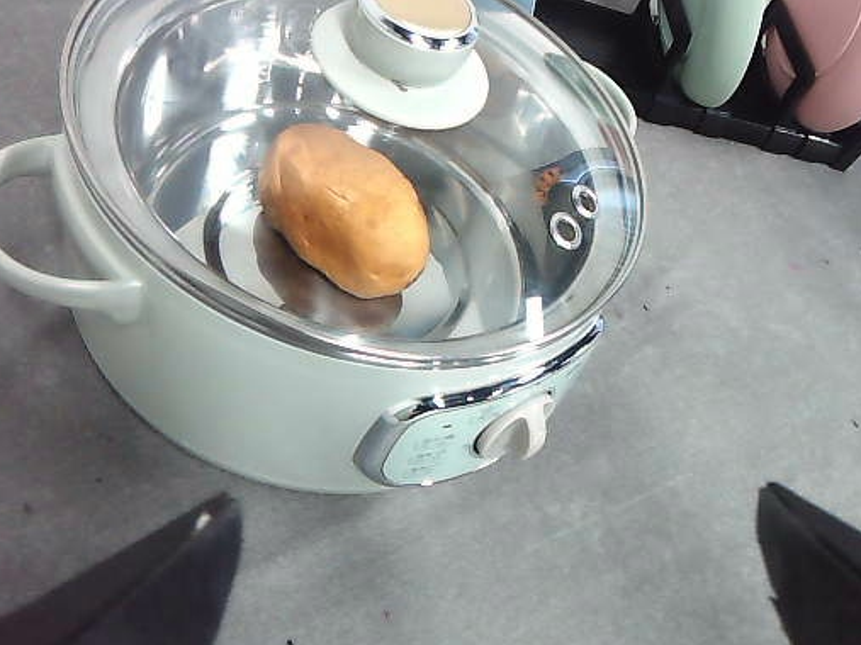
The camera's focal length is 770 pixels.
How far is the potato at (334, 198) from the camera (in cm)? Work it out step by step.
Physical span ≈ 9.2 cm
Endpoints: (275, 139), (415, 279)
Span in the image = sqrt((415 - 275)^2 + (279 - 139)^2) = 198 px
Depth = focal length * physical span / span in the image = 770 * 9.2 / 198 = 35.8 cm
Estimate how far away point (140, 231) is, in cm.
26.1
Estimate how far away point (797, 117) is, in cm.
67.6
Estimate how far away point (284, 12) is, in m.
0.382
